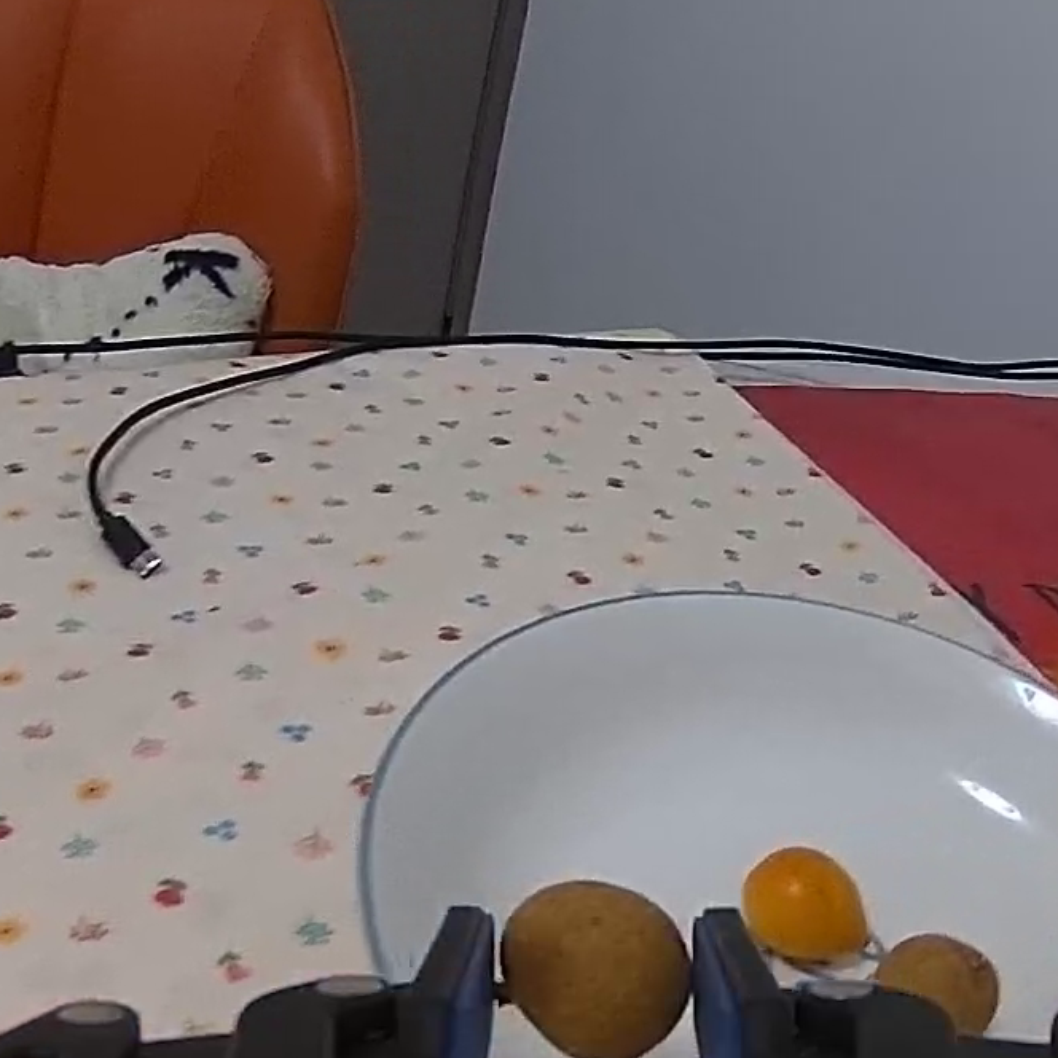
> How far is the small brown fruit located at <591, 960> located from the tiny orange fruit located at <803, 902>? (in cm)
10.3 centimeters or so.
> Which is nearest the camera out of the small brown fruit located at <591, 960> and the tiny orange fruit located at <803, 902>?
The small brown fruit, by the look of it.
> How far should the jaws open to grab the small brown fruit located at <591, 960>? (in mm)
The small brown fruit located at <591, 960>: about 26 millimeters.
